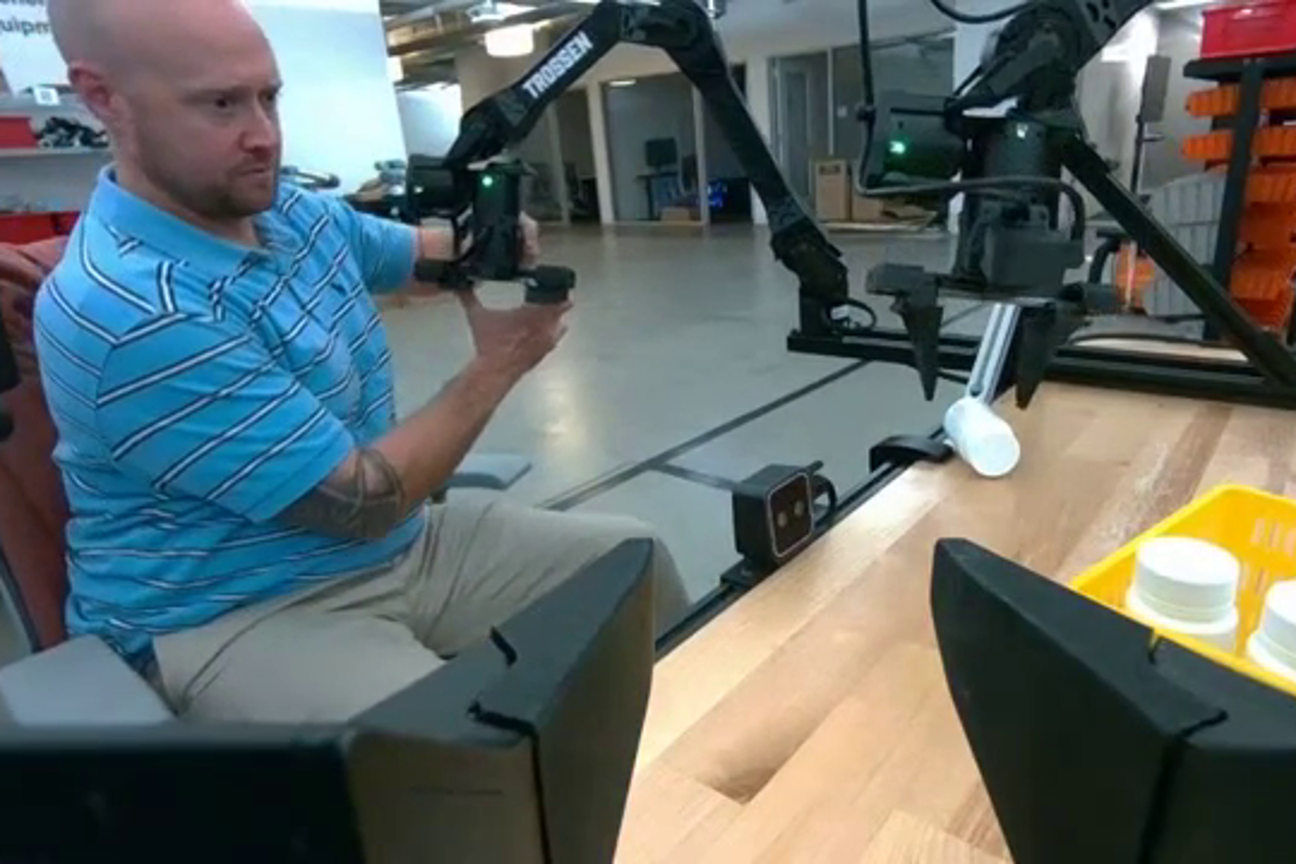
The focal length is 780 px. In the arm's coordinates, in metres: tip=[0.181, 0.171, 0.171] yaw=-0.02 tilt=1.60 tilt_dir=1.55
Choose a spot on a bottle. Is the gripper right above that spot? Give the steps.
Bottle: at (1184, 584)
Spot straight below the gripper: below the picture
Error right in the picture ≈ 0.160 m
Error up in the picture ≈ 0.165 m
Picture right, in the arm's axes = (cos(yaw), sin(yaw)) = (cos(-0.02), sin(-0.02)) = (1.000, -0.020)
Picture up, in the arm's axes = (-sin(yaw), cos(yaw)) = (0.020, 1.000)
Move = error right × picture right + error up × picture up = 0.160 × (1.000, -0.020) + 0.165 × (0.020, 1.000) = (0.163, 0.162) m
New position = tip + move = (0.181, 0.171) + (0.163, 0.162) = (0.344, 0.333) m
Distance to move = √(0.163² + 0.162²) = 0.230 m
Lined up (within 0.02 m)? 0.230 ≥ 0.02, so no
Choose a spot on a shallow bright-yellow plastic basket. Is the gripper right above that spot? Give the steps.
Shallow bright-yellow plastic basket: at (1266, 526)
Spot straight below the gripper: below the picture
Error right in the picture ≈ 0.253 m
Error up in the picture ≈ 0.253 m
Picture right, in the arm's axes = (cos(yaw), sin(yaw)) = (cos(-0.02), sin(-0.02)) = (1.000, -0.020)
Picture up, in the arm's axes = (-sin(yaw), cos(yaw)) = (0.020, 1.000)
Move = error right × picture right + error up × picture up = 0.253 × (1.000, -0.020) + 0.253 × (0.020, 1.000) = (0.258, 0.248) m
New position = tip + move = (0.181, 0.171) + (0.258, 0.248) = (0.439, 0.419) m
Distance to move = √(0.258² + 0.248²) = 0.358 m
Lined up (within 0.02 m)? 0.358 ≥ 0.02, so no
